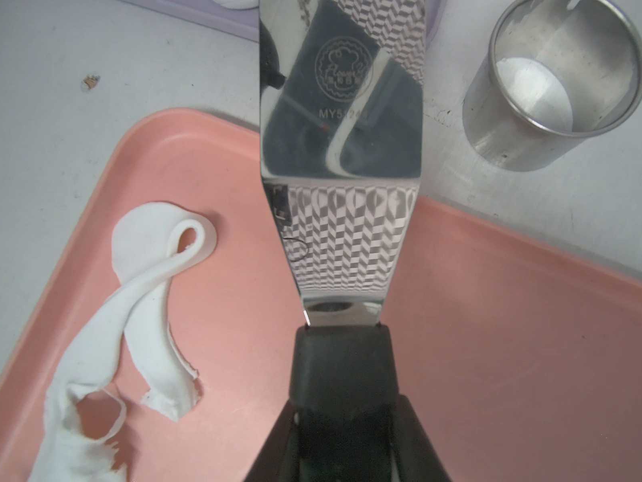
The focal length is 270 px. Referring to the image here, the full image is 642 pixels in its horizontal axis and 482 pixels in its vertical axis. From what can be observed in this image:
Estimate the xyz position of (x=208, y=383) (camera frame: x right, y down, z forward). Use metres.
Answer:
(-0.057, 0.067, 0.134)

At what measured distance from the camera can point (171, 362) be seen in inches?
5.23

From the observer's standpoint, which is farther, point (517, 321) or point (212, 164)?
point (212, 164)

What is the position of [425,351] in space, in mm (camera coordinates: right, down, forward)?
(52, 52, 132)

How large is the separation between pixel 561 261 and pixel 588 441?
0.264ft

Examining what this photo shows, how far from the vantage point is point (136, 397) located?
0.439 ft

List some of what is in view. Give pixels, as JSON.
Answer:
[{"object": "shiny metal spatula", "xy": [342, 125]}, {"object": "small metal ring cup", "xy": [550, 96]}]

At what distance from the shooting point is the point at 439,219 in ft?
0.476

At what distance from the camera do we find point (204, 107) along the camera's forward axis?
16.4cm

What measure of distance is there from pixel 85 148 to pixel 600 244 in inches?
11.55

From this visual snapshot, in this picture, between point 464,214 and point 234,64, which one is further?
point 234,64

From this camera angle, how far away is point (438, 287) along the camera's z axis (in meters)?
0.138

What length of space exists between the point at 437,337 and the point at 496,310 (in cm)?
3.3

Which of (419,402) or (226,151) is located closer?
(419,402)

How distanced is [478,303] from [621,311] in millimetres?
72

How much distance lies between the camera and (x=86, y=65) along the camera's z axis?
173 mm

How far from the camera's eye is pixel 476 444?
0.125 metres

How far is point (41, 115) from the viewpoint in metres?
0.168
